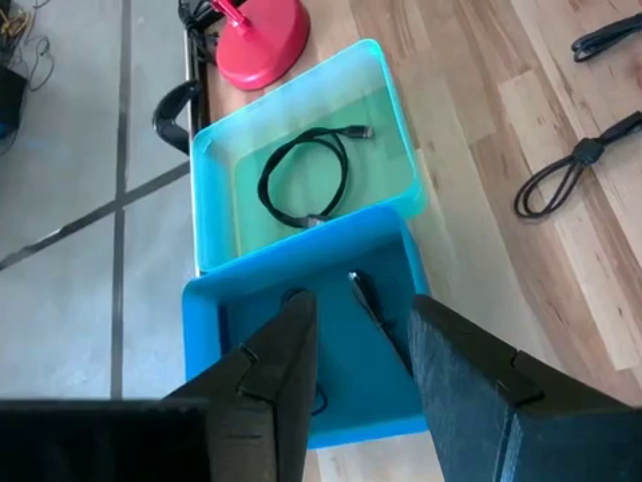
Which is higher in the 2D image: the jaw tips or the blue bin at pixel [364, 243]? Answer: In the 2D image, the blue bin at pixel [364, 243] appears higher than the jaw tips.
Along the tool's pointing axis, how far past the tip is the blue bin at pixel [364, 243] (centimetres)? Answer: Around 31 centimetres to go.
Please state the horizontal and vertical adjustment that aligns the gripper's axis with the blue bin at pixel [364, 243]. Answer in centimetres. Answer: You'd move 2 centimetres right and 9 centimetres down.
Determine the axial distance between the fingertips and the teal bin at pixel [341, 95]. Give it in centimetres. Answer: 44 centimetres from the fingertips.
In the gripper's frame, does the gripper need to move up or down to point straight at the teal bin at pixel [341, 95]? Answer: Move the gripper up.
